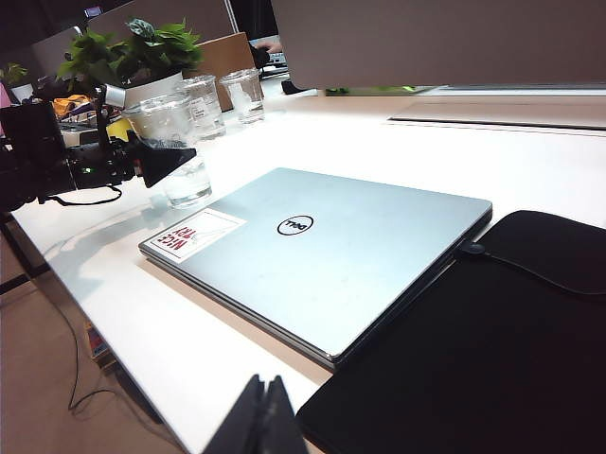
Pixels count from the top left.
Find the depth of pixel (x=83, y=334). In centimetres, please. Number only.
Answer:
171.7
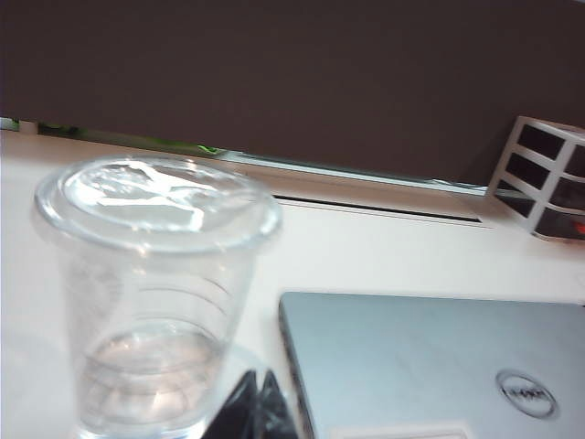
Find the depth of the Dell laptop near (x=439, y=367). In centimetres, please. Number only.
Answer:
29.9
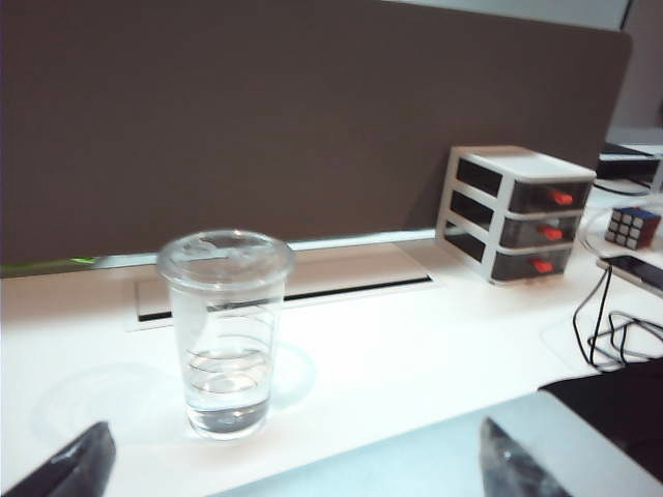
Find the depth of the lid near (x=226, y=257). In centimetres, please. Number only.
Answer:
33.1
